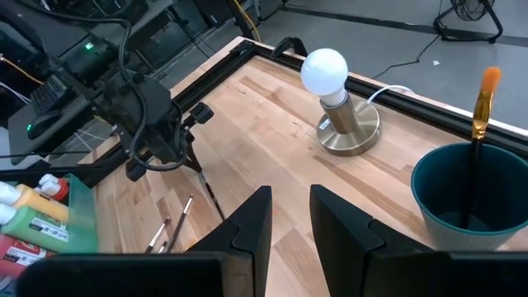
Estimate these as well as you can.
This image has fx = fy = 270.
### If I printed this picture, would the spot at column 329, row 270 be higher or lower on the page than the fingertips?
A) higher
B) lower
B)

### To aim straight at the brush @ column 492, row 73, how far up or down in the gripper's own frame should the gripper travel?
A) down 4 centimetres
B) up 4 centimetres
B)

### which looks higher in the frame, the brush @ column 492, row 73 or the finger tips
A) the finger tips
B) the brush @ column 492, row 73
B)

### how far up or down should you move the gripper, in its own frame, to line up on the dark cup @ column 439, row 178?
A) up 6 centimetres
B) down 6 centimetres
B)

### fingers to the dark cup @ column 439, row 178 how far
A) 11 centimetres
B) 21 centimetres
B)

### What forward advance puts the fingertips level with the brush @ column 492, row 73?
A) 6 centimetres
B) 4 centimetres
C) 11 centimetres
C)

